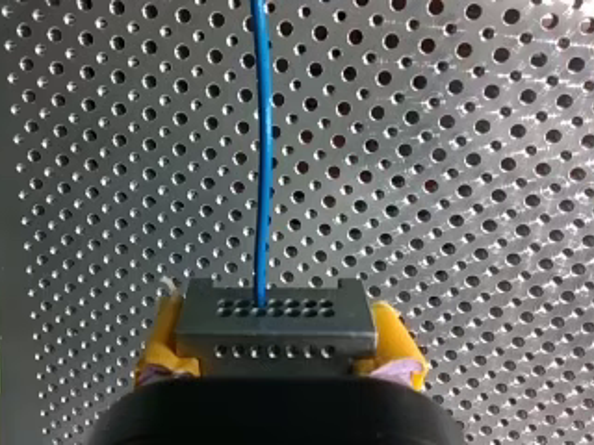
Need depth of the surface at (x=73, y=52) from the camera. Round it. 34 centimetres
camera to the surface at (x=574, y=295) distance pls
Round it. 37 centimetres
Work out how far the surface at (x=281, y=149) is from the camera's viewpoint. Round it. 35 centimetres
Camera distance of the surface at (x=451, y=249)? Round it. 37 centimetres
Report the depth value at the surface at (x=58, y=325). Round it. 43 centimetres
From the camera, how far is the surface at (x=23, y=280)? Round it. 41 centimetres
Distance of the surface at (x=451, y=249) relative to the surface at (x=58, y=325)? Round it. 30 centimetres
Distance from the surface at (x=23, y=280) to the surface at (x=581, y=349)? Round it. 40 centimetres
